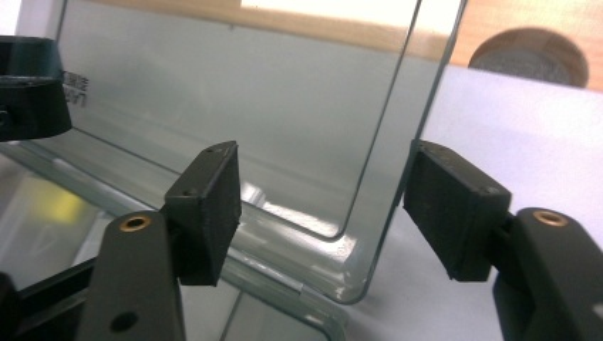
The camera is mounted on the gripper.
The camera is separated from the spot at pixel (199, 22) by 189 mm.
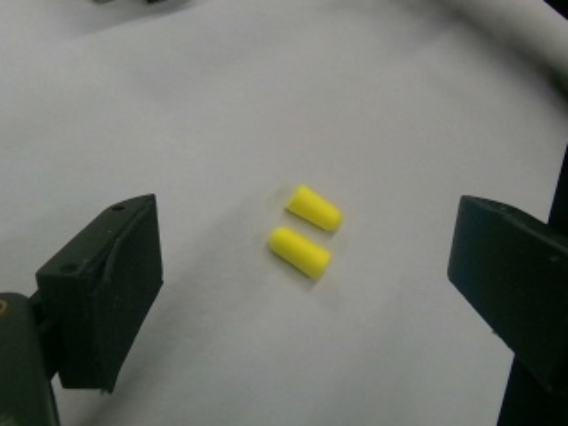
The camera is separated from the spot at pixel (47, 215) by 129 mm.
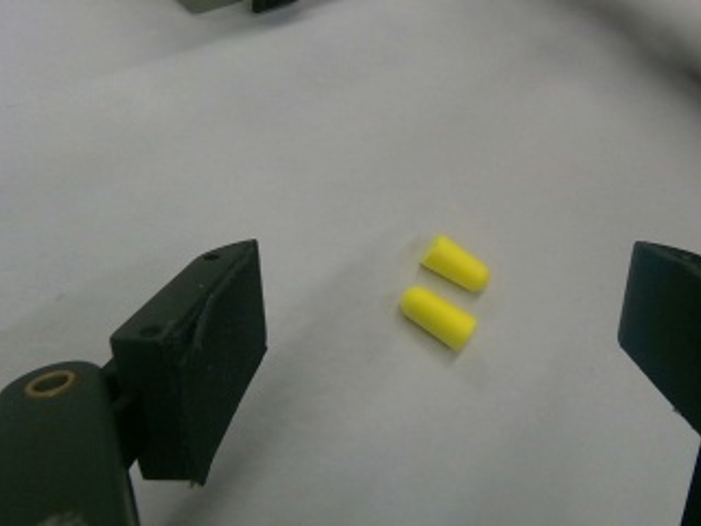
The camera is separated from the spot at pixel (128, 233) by 146 mm.
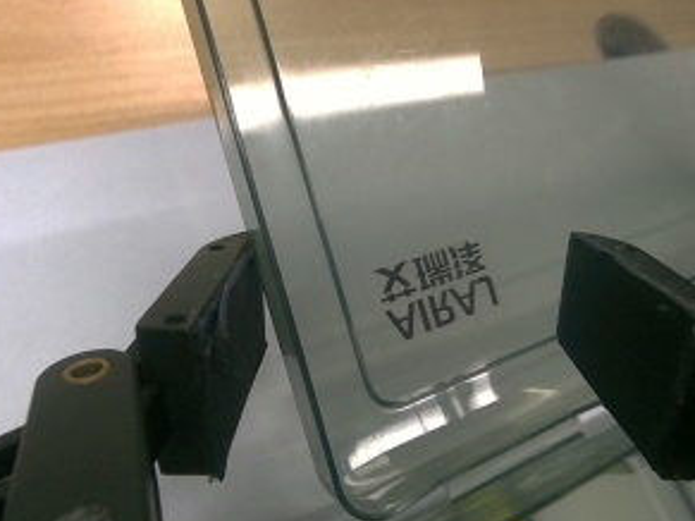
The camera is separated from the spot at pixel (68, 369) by 67 mm.
